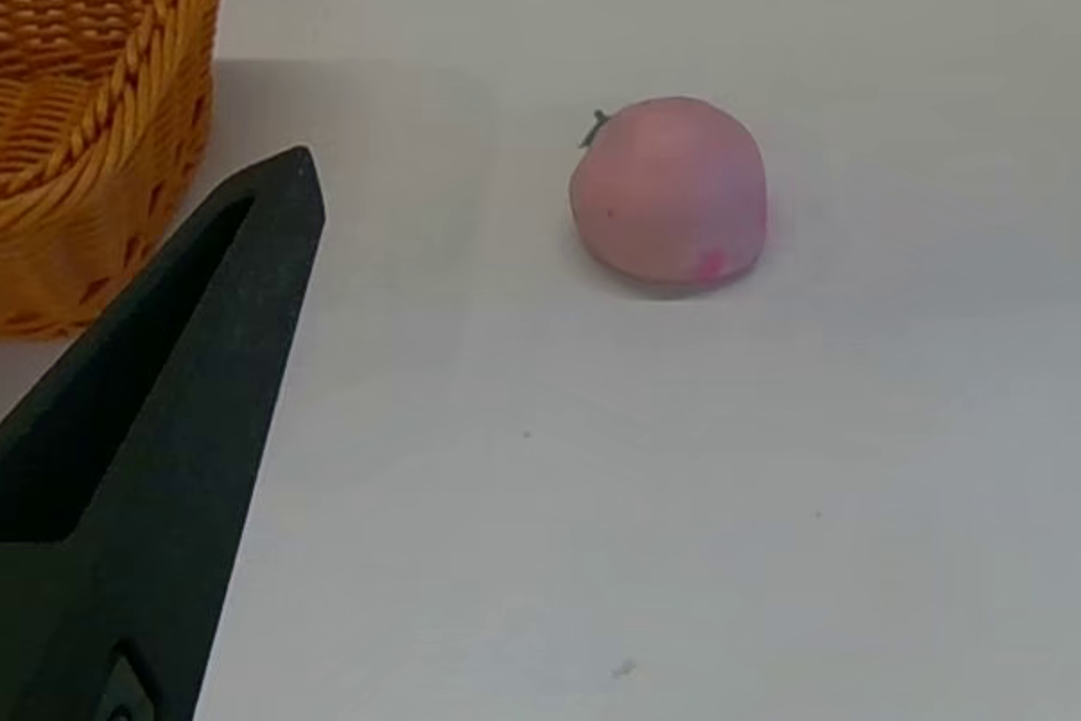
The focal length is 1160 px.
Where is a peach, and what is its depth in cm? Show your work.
Position in the image: (669, 192)
Edges: (569, 197), (768, 197)
Size in the image = 768 - 569 = 199 px
Actual size ≈ 5.9 cm
Depth = focal length · actual size / size in the image = 1160 · 5.9 / 199 = 34.4 cm
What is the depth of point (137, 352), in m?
0.095
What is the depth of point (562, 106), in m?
0.416
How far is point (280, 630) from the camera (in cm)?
27.2
